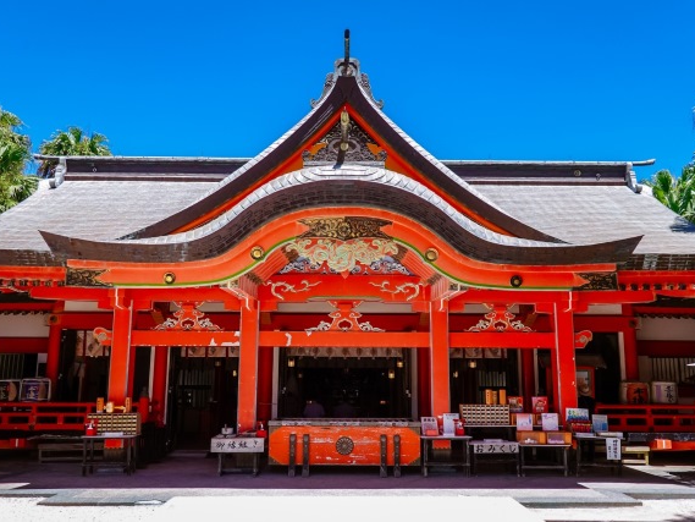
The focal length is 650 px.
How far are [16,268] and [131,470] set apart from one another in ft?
12.7

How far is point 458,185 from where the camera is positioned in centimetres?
1050

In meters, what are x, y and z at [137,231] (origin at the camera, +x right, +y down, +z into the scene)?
(-3.31, -0.46, 10.17)

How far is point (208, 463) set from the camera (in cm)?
1167

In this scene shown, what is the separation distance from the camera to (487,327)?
36.4 feet

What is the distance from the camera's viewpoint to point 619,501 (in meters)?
8.07

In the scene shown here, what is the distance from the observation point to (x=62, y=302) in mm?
13361

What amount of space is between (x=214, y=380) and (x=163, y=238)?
214 inches

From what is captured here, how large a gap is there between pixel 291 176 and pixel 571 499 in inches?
221

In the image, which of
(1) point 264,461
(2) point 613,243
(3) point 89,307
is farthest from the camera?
(3) point 89,307

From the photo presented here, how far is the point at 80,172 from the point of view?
15.5 meters

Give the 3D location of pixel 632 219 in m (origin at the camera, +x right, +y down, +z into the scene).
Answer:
(5.61, -0.82, 12.82)

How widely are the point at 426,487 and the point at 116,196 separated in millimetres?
9367

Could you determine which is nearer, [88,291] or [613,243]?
[613,243]

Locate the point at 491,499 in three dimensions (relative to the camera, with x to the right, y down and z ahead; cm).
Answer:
(129, 214, 582)

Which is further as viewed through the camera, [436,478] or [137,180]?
[137,180]

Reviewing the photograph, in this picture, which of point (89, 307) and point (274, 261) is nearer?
point (274, 261)

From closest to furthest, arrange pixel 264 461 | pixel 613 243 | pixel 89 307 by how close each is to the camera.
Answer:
pixel 613 243, pixel 264 461, pixel 89 307

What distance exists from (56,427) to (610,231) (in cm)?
1094

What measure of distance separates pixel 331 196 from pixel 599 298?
17.7ft

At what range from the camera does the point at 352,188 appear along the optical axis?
30.2ft

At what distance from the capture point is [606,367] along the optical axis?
13.9 metres

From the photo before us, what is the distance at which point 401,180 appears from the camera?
9344 millimetres
